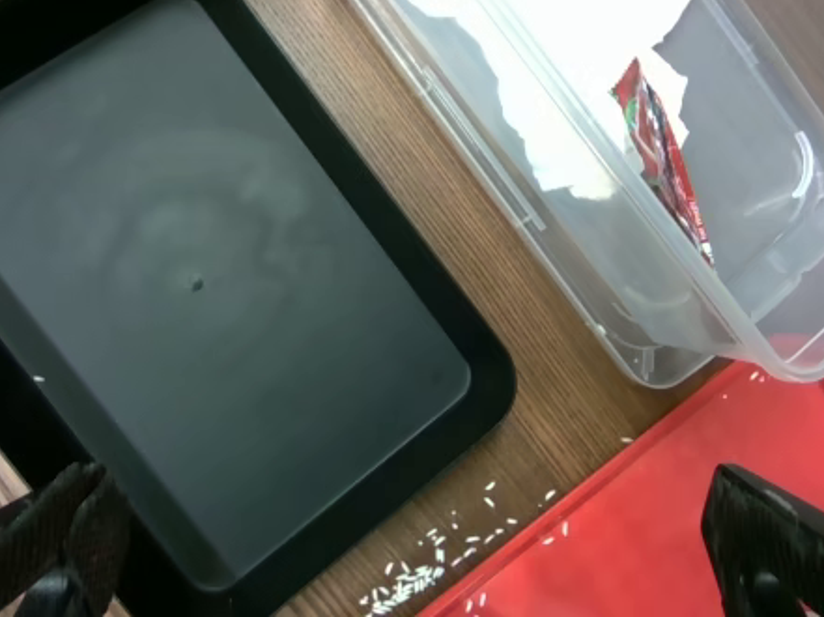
Forward distance along the gripper's axis, fingertips to the black tray seen at (200, 324) (mm)? approx. 179 mm
For the next grasp on the black tray seen at (200, 324), shift left or shift right? left
